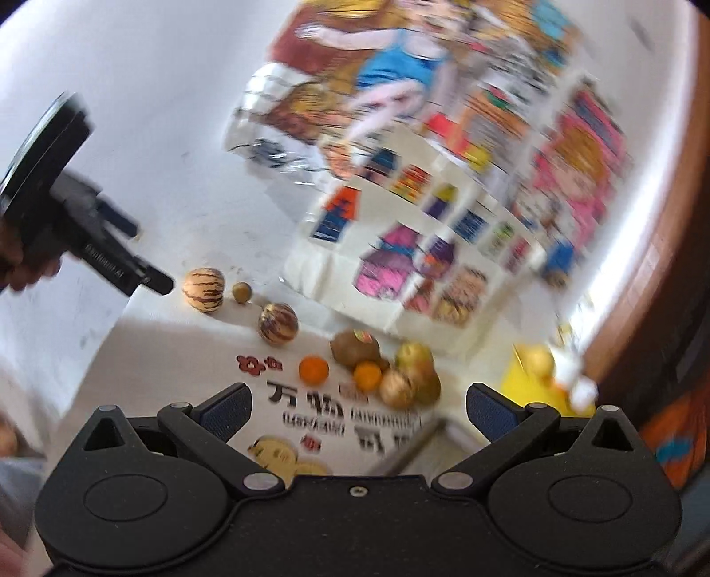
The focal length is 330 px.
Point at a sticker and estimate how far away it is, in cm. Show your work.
Location: (459, 301)
Edges: (448, 323), (476, 269)
Apparent size = √((476 − 448)² + (323 − 269)²) = 61 px
Physical size ≈ 9.8 cm
Depth = focal length × physical size ÷ apparent size = 330 × 9.8 ÷ 61 = 53.0 cm
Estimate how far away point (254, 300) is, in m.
0.439
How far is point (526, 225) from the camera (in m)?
0.487
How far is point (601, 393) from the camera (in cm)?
55.5
